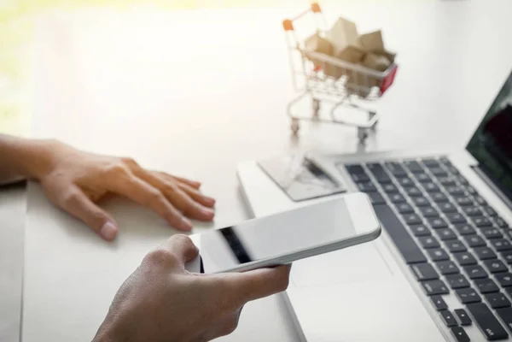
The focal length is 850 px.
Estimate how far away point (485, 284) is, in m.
0.621
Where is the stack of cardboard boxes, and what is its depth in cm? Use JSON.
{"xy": [351, 52], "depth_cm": 76.0}
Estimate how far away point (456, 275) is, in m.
0.626
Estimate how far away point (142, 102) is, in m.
0.860
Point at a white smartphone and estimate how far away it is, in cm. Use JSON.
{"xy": [288, 235], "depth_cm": 59.7}
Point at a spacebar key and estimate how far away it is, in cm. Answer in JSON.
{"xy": [399, 235], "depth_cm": 66.3}
